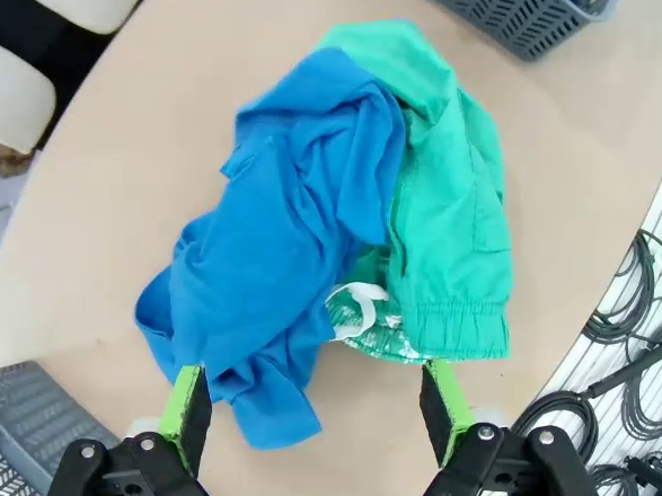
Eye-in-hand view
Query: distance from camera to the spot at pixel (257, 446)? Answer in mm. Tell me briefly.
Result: Roughly 303 millimetres.
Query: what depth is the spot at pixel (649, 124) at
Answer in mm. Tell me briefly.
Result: It's 363 millimetres away.
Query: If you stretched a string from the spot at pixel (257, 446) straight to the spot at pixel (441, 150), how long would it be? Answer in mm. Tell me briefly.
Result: About 267 millimetres, straight-line.
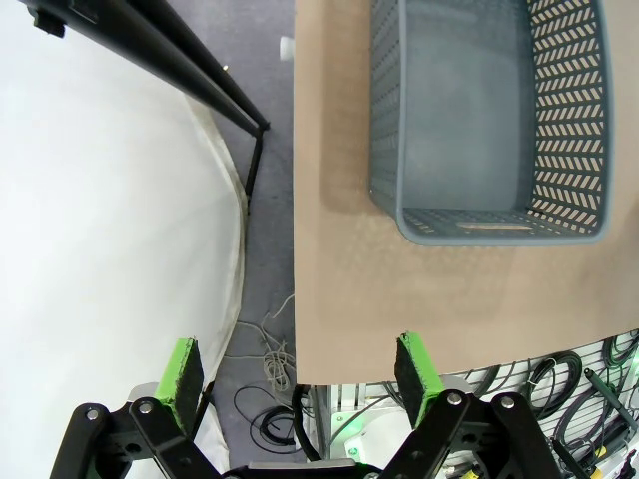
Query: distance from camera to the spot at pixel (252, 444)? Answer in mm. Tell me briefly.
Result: Roughly 1430 millimetres.
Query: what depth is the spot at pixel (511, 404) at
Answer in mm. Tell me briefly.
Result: It's 89 millimetres away.
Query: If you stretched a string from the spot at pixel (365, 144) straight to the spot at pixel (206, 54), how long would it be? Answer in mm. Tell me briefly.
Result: About 199 millimetres, straight-line.
